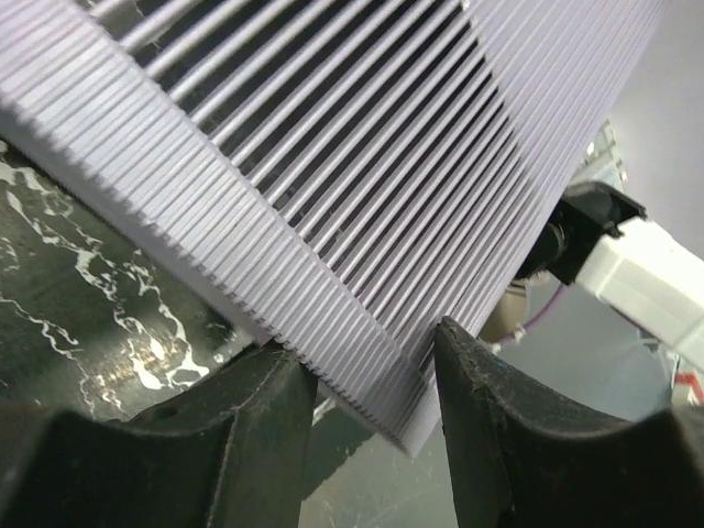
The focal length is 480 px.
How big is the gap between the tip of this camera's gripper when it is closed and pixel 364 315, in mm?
25

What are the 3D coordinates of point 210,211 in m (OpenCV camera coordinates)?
(-0.028, -0.011, 0.098)

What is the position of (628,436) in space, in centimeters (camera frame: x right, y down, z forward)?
(2.3, 1.4, 3.8)

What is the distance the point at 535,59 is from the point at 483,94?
34mm

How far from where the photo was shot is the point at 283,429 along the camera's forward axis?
96mm

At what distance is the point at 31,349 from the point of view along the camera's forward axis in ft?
0.96

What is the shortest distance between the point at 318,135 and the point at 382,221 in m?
0.03

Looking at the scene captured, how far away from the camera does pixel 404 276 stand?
5.25 inches

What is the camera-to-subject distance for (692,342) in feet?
1.01

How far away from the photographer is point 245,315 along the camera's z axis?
10.7 centimetres

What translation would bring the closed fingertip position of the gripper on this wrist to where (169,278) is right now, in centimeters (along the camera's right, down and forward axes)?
(-13.2, -0.9, 18.4)

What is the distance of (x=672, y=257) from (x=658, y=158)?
0.33 meters

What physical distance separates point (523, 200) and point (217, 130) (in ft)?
0.37

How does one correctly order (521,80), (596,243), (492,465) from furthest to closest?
(596,243)
(521,80)
(492,465)

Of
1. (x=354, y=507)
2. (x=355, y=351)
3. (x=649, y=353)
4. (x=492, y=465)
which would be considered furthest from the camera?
(x=649, y=353)

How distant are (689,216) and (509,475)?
2.230 ft

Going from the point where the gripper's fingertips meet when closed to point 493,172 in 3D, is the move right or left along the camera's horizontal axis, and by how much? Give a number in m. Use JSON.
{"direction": "right", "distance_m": 0.040}

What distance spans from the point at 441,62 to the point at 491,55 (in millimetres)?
24

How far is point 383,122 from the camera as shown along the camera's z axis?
127 millimetres

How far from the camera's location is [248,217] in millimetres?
103

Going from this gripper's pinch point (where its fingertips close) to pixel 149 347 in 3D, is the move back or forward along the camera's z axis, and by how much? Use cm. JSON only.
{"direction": "forward", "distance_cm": 17.6}

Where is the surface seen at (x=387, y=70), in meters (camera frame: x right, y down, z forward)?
(0.009, -0.050, 0.124)

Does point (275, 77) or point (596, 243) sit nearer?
point (275, 77)

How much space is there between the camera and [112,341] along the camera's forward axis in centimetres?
31.4

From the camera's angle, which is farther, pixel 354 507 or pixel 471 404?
pixel 354 507

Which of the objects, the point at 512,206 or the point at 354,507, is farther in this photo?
the point at 354,507

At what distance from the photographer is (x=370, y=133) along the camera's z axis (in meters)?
0.12
